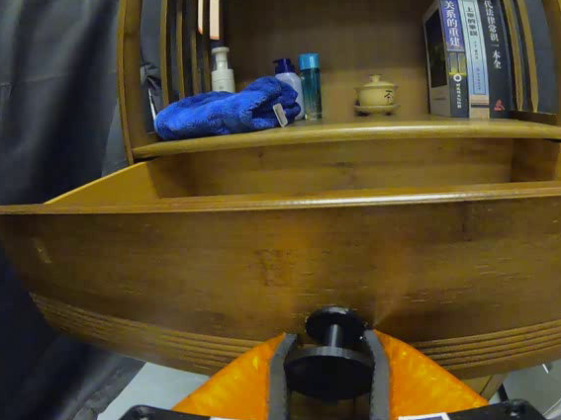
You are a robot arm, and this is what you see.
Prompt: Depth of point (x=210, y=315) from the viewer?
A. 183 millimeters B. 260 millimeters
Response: A. 183 millimeters

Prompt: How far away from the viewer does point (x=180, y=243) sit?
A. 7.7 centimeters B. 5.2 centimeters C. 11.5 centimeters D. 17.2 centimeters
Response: D. 17.2 centimeters

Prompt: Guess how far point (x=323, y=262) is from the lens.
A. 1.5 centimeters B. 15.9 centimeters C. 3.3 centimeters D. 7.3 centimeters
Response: B. 15.9 centimeters

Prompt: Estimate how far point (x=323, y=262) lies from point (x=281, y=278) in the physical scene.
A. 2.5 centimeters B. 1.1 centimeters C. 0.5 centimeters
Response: A. 2.5 centimeters

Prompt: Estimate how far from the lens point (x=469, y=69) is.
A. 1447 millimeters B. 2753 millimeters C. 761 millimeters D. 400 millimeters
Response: D. 400 millimeters

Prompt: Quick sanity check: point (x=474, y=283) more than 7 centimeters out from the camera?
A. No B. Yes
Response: B. Yes

